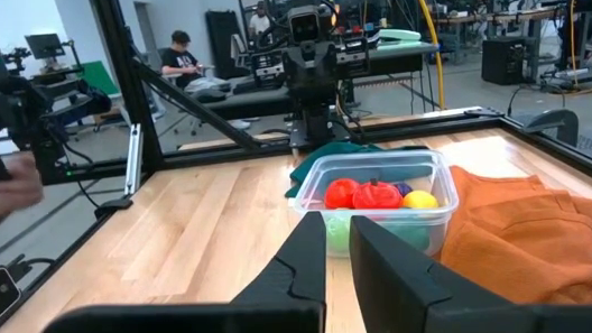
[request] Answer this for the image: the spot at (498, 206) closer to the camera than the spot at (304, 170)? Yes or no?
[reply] yes
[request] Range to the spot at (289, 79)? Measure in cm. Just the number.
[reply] 56.4
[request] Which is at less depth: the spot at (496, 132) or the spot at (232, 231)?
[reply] spot at (232, 231)
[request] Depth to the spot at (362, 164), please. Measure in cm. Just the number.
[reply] 51.3
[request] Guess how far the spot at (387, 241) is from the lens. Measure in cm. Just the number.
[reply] 8.7
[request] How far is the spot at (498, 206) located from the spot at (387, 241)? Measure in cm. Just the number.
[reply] 39.4
